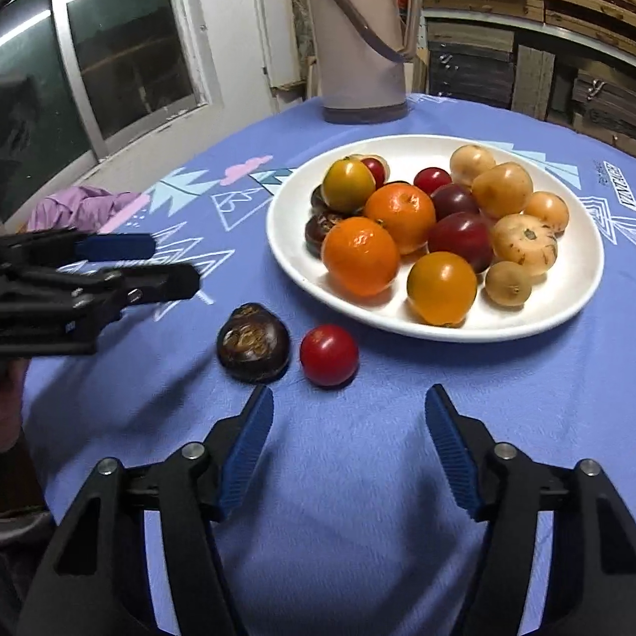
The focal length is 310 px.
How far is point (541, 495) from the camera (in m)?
0.060
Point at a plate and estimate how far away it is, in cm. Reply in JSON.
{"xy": [571, 281], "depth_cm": 16.3}
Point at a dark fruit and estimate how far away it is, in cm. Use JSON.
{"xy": [462, 233], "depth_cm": 16.6}
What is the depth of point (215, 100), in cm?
108.8
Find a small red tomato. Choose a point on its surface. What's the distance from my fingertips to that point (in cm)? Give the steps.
Where the fingertips would meet: pixel (350, 399), depth ≈ 12.9 cm
Small red tomato: pixel (328, 349), depth ≈ 14.4 cm
Ahead = object depth - fingertip depth = 14.4 - 12.9 = 1.5 cm
Right of the fingertips ≈ -1.0 cm
Down from the fingertips ≈ -2.0 cm
Straight-line distance = √(ahead² + right² + down²) = √(1.5² + (-1.0)² + (-2.0)²) = 2.7 cm
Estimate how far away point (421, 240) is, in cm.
18.7
